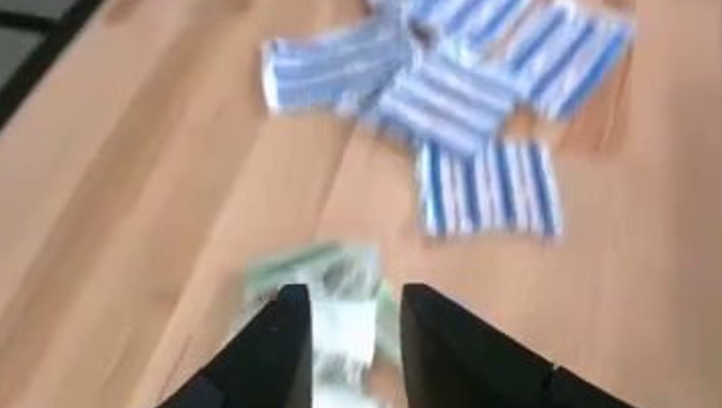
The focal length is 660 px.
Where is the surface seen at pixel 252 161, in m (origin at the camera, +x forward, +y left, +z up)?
(0.326, 0.055, 0.021)

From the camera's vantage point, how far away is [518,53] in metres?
0.366

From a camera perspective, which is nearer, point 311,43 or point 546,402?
point 546,402

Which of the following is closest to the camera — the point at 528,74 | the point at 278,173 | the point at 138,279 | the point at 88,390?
the point at 88,390

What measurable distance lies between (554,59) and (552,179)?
3.27 inches

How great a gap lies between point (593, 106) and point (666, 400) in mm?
153

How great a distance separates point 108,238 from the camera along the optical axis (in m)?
0.298

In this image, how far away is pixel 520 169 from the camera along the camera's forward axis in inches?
12.49

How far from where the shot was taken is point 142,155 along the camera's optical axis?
0.329 metres

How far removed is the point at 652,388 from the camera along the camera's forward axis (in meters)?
0.254

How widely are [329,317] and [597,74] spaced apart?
20.4cm

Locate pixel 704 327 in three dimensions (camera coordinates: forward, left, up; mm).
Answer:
(269, -134, -49)

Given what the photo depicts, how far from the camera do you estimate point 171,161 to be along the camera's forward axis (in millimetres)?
327

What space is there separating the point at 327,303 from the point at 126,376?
0.282 feet

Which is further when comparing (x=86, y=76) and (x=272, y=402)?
(x=86, y=76)

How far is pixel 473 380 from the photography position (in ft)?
0.244

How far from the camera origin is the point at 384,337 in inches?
10.20

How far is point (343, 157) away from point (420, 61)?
68mm

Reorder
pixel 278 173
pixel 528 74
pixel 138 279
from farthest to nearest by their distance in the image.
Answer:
pixel 528 74 > pixel 278 173 > pixel 138 279

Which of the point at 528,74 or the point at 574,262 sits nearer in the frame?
the point at 574,262

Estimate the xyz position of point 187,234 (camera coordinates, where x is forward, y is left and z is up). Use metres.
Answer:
(0.299, 0.080, -0.014)

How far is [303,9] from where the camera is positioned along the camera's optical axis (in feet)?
1.313
